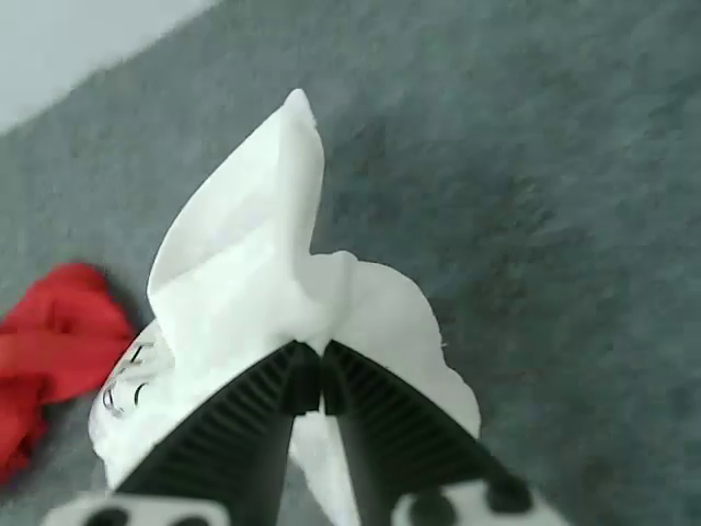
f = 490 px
Is the red shirt at <56, 339> farther from the camera than the spot at pixel <641, 395>, or is it the other way around? Answer: The red shirt at <56, 339>
distance from camera to the spot at pixel <367, 162>, in centimetres? Answer: Approximately 35.0 cm
What is the Euclidean distance between the red shirt at <56, 339> and the spot at pixel <641, 395>, in centimetres? Answer: Approximately 35.7 cm
what depth is the spot at pixel <634, 77> at
Use centimetres. Answer: Approximately 31.8 cm
Is the spot at pixel <531, 410> nearer than 59 cm to the camera or not? Answer yes or no. Answer: Yes
The spot at pixel <415, 90> and the spot at pixel <260, 430>: which of them is farther from the lens? Answer: The spot at pixel <415, 90>
I'm wondering how far the spot at pixel <345, 381> is from the spot at pixel <260, 430>. Use centimetres. Answer: Approximately 2.4 cm
